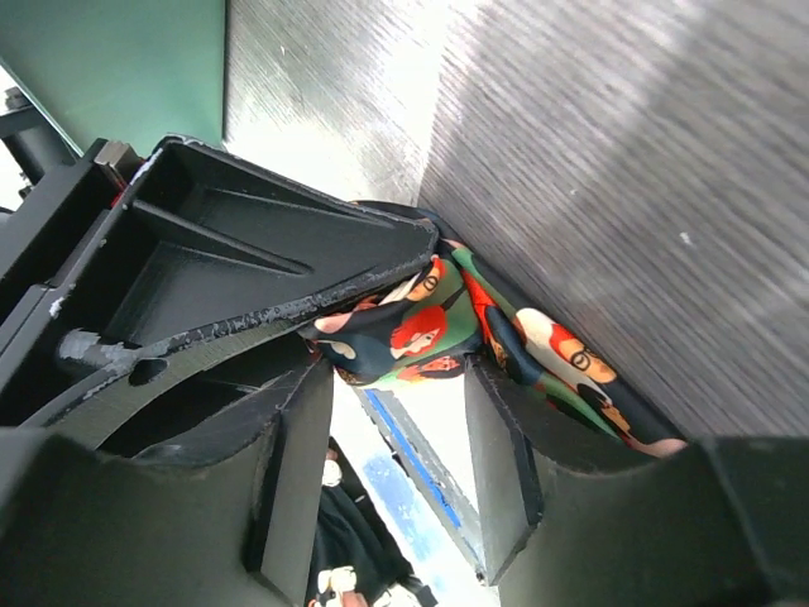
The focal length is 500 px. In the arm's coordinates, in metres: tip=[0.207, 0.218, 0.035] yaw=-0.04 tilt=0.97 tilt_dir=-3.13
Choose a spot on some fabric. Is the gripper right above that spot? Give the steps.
Fabric: pixel (408, 334)
Going straight down, the gripper lands at: (397, 362)
Offset right in the image: about 0.005 m
Offset up in the image: about 0.021 m
Image right, in the arm's axes = (cos(yaw), sin(yaw)) = (cos(-0.04), sin(-0.04)) = (0.999, -0.040)
Image up, in the arm's axes = (-sin(yaw), cos(yaw)) = (0.040, 0.999)
Move = offset right * image right + offset up * image up = 0.005 * (0.999, -0.040) + 0.021 * (0.040, 0.999) = (0.006, 0.021) m
New position = tip + move = (0.207, 0.218) + (0.006, 0.021) = (0.213, 0.239) m
Length of the move = sqrt(0.006^2 + 0.021^2) = 0.022 m
Lined up (within 0.02 m)? 0.022 >= 0.02, so no
